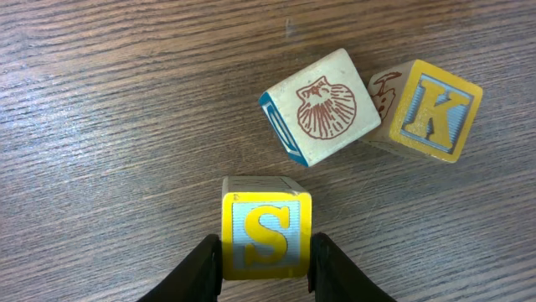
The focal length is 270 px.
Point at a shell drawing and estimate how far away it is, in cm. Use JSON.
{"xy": [319, 117], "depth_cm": 9.0}
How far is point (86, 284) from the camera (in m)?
0.113
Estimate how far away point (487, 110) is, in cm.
13.2
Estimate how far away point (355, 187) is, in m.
0.126
